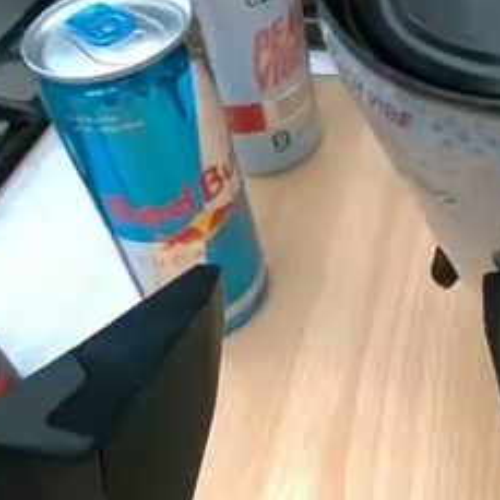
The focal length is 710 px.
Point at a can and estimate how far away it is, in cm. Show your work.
Location: (114, 44)
Opposite edges: (83, 181), (227, 139)
Apparent size = sqrt((227 - 83)^2 + (181 - 139)^2) = 150 px
Physical size: about 4.7 cm
Depth = focal length * physical size / apparent size = 710 * 4.7 / 150 = 22.2 cm
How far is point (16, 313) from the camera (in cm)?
49.3
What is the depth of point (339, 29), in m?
0.09
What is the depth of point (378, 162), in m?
0.34
